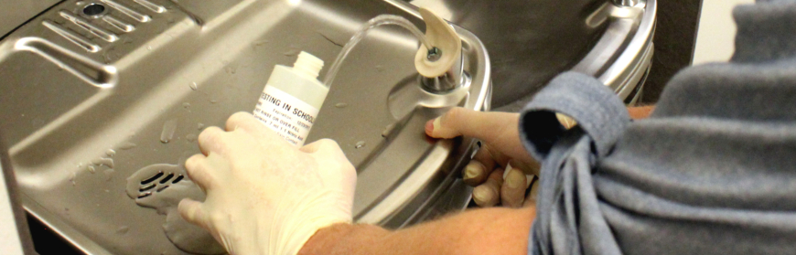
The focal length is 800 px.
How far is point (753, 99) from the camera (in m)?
0.535
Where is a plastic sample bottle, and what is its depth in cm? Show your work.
Pixel: (293, 99)
Opposite edges: (279, 135), (308, 53)
Apparent size = √((308 − 279)² + (135 − 53)²) = 87 px
Actual size ≈ 8.7 cm
Depth = focal length × actual size / apparent size = 800 × 8.7 / 87 = 80.0 cm
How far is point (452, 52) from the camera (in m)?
0.922
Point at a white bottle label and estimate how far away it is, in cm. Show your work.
Pixel: (285, 114)
Opposite edges: (260, 96), (308, 132)
Apparent size = √((308 − 260)² + (132 − 96)²) = 60 px
Actual size ≈ 6.0 cm
Depth = focal length × actual size / apparent size = 800 × 6.0 / 60 = 80.0 cm
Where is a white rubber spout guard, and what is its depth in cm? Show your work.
Pixel: (440, 42)
Opposite edges: (436, 76), (438, 16)
Apparent size = √((438 − 436)² + (76 − 16)²) = 60 px
Actual size ≈ 6.9 cm
Depth = focal length × actual size / apparent size = 800 × 6.9 / 60 = 92.0 cm
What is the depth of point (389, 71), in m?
1.011
